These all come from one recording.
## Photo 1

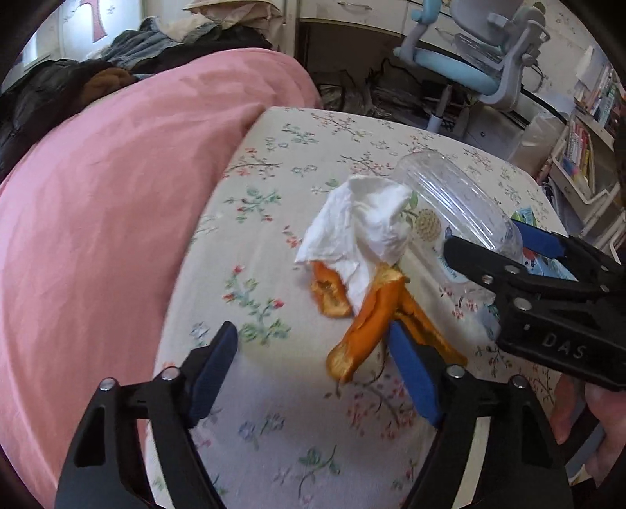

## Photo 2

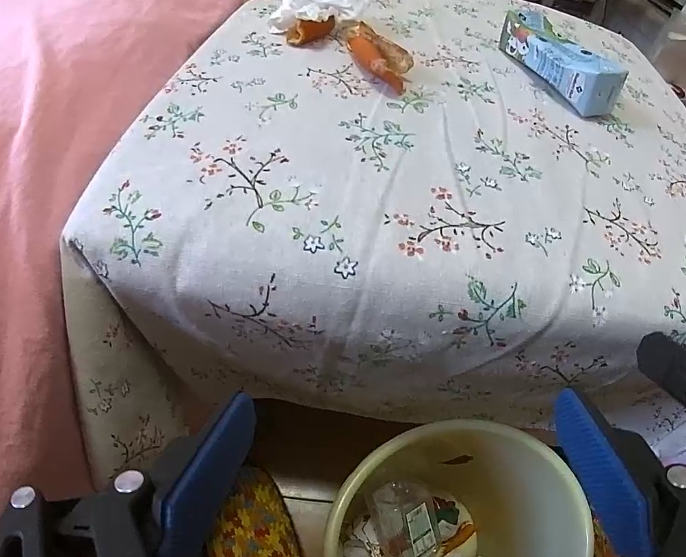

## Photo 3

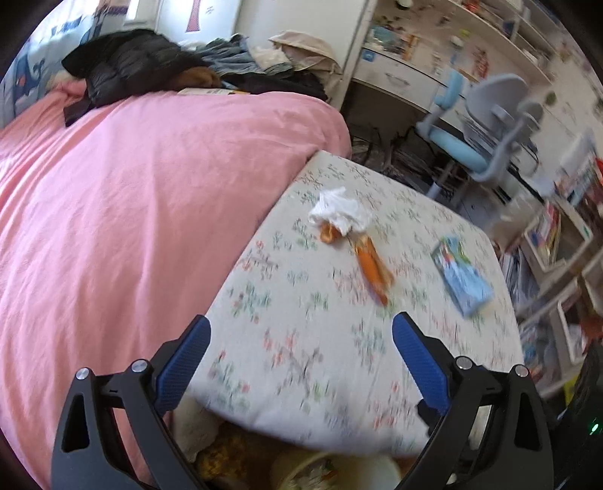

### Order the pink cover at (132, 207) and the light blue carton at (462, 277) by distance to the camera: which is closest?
pink cover

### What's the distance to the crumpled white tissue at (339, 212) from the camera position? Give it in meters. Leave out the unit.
0.298

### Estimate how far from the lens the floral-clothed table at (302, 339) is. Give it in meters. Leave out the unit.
0.203

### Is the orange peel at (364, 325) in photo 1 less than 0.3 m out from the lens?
yes

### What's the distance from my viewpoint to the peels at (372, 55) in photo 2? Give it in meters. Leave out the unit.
0.269

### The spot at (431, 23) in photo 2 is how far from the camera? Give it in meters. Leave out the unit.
0.357

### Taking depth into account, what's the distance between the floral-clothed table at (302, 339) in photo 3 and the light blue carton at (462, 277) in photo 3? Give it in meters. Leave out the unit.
0.249

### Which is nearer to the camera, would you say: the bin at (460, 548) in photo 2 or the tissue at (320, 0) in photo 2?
tissue

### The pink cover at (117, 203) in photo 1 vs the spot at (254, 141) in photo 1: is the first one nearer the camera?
yes

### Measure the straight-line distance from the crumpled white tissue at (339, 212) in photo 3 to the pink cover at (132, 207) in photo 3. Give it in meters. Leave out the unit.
0.250

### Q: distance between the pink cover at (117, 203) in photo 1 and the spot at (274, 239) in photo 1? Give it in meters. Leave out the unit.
0.125

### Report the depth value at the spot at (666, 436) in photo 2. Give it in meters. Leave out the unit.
0.284

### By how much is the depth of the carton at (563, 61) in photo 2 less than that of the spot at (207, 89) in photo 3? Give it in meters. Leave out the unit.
0.323

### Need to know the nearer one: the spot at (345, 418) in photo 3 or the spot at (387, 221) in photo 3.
spot at (345, 418) in photo 3

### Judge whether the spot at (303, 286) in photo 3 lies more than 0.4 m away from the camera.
no

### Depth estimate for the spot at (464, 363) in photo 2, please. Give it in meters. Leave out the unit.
0.202

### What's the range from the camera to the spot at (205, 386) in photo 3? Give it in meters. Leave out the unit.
0.152

